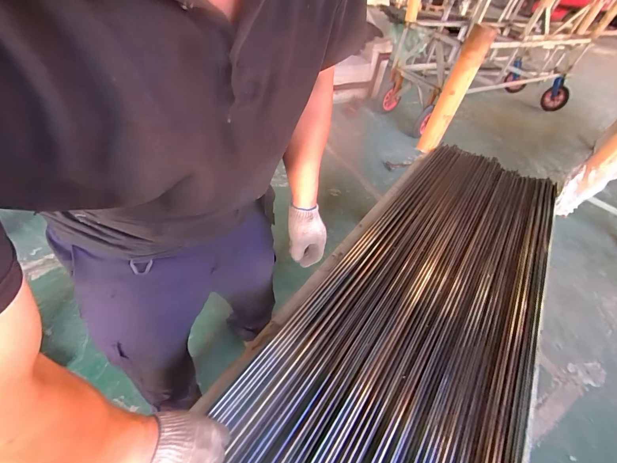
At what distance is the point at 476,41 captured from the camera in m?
1.036

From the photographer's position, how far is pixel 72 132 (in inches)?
6.55

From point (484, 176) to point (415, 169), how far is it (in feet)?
0.972

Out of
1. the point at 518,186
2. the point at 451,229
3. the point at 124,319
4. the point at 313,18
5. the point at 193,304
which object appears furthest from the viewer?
the point at 518,186

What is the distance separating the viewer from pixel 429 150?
134.2 cm

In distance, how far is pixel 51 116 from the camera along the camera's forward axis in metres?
0.156

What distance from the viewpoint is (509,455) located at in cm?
54.4

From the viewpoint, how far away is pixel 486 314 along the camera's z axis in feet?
2.547

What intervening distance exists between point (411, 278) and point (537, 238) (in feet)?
1.721

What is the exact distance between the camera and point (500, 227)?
1033mm

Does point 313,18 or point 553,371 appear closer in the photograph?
point 313,18

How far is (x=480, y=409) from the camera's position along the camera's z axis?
0.603 m

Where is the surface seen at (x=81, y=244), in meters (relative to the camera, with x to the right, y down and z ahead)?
(-0.350, 0.020, 0.439)

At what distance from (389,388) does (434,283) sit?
1.084ft

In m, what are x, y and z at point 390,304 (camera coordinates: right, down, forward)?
(0.217, 0.193, 0.756)

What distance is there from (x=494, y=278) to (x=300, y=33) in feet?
2.958

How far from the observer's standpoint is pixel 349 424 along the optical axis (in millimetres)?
566

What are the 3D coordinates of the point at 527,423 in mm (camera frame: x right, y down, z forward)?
(453, 396, 586)

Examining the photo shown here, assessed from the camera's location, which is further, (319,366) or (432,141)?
(432,141)

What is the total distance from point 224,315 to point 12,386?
1.064m

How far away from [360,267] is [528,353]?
1.506 ft

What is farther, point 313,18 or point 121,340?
point 121,340

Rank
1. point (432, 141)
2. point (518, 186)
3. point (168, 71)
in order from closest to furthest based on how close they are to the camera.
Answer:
point (168, 71) → point (518, 186) → point (432, 141)
